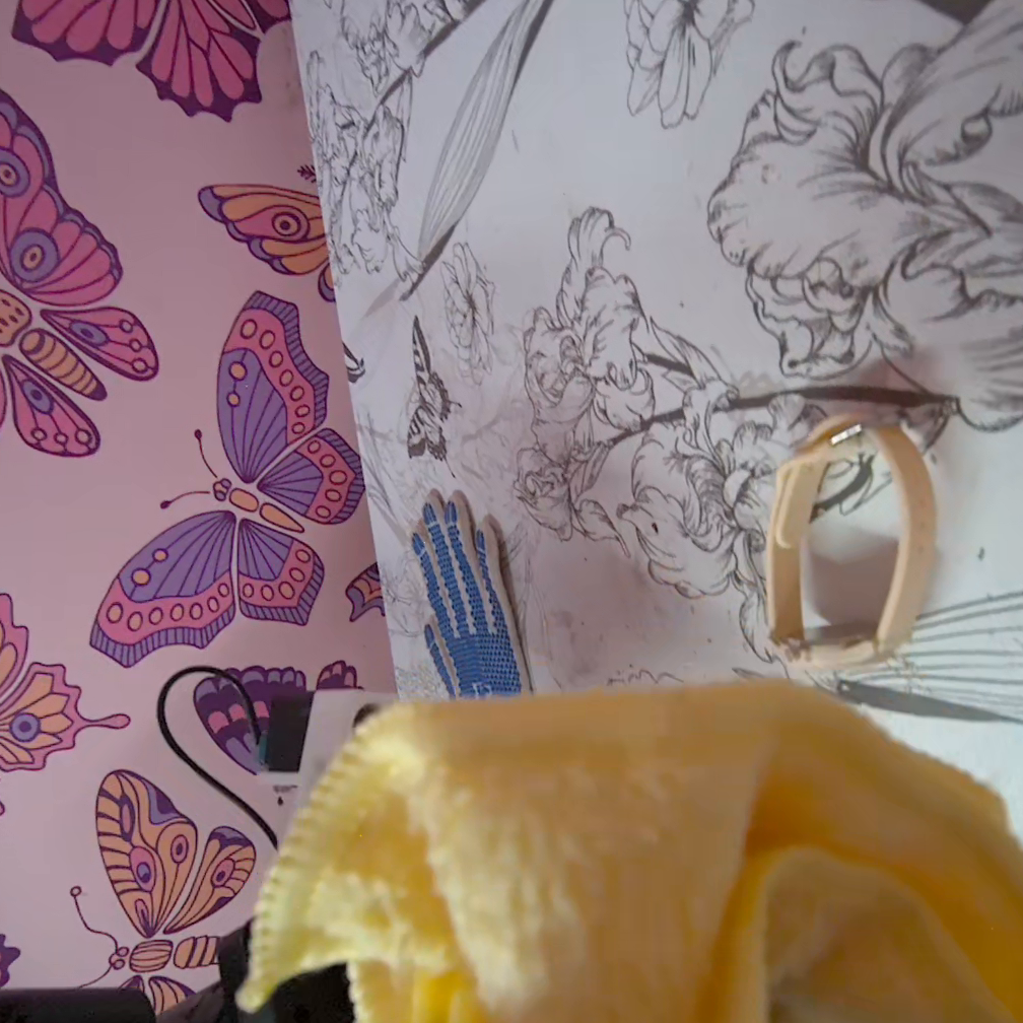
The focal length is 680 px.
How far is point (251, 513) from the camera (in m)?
0.581
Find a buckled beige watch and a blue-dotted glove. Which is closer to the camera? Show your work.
Buckled beige watch: pixel (851, 644), depth ~ 20.4 cm
Blue-dotted glove: pixel (472, 636), depth ~ 43.6 cm
Depths: 20.4 < 43.6
Closer to the camera: buckled beige watch
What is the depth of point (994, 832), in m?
0.075
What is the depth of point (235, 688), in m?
0.610
